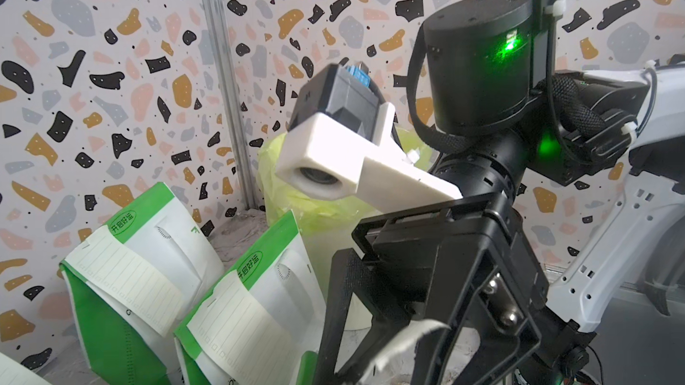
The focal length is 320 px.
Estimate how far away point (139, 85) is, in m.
0.626
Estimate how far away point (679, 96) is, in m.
0.260
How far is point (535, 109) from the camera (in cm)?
20.1
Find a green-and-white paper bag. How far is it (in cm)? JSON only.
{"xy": [145, 267], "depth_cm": 42.4}
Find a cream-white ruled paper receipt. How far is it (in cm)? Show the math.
Location: (234, 329)
Opposite edges: (221, 367), (275, 321)
Span in pixels = sqrt((275 - 221)^2 + (367 - 321)^2) = 71 px
Actual span ≈ 6.8 cm
Depth = focal length * actual span / span in pixels = 320 * 6.8 / 71 = 30.6 cm
